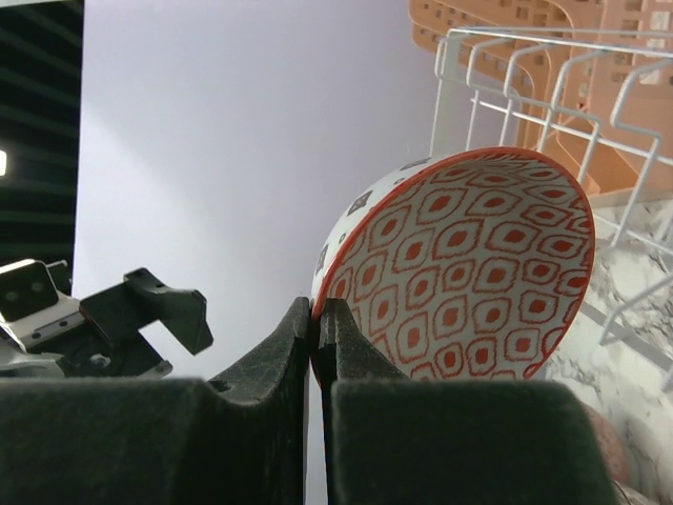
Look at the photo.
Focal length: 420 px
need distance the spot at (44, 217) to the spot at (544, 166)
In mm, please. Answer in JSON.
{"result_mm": 2654}
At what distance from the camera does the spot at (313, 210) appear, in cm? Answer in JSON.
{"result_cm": 72.8}
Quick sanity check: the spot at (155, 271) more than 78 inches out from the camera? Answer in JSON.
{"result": false}
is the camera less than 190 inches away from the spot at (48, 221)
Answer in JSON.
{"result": true}
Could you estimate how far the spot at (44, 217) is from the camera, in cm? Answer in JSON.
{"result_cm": 221.1}
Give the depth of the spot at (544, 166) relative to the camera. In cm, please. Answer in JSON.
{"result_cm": 15.0}
